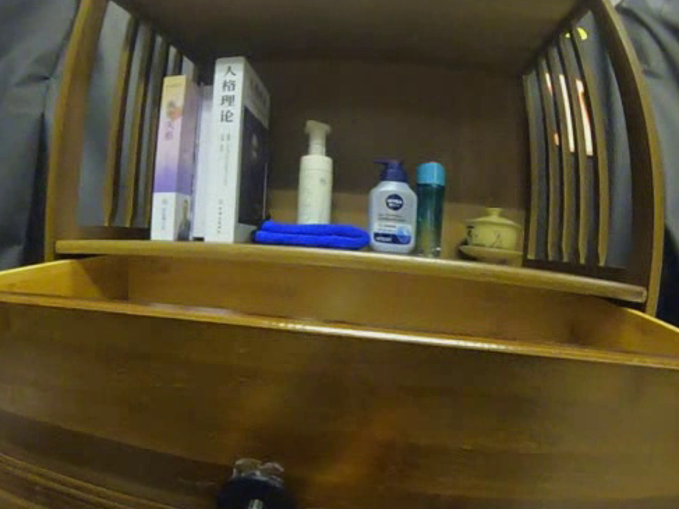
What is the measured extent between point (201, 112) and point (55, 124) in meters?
0.210

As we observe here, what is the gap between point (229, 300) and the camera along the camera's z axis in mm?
450

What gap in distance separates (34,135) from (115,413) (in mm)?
1053

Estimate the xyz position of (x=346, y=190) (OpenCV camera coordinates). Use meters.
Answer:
(0.013, -0.117, 0.720)

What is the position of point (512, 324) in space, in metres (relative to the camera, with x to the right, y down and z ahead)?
(0.172, 0.069, 0.423)

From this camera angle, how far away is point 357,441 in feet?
0.481

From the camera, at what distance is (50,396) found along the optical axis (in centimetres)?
14.6

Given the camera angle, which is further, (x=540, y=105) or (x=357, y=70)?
(x=357, y=70)

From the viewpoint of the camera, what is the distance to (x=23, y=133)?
0.861 meters

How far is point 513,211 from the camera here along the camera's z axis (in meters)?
0.697

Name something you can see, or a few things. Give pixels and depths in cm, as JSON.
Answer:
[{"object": "pulled-out wooden drawer", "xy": [324, 444], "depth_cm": 14.7}]

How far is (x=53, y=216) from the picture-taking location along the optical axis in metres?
0.385

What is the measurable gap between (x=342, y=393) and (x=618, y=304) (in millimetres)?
314

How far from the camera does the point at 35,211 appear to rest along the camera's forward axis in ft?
2.874

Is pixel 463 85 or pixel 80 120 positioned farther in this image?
pixel 463 85

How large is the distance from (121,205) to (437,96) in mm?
525

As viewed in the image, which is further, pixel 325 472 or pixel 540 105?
pixel 540 105

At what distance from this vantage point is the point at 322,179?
2.026ft
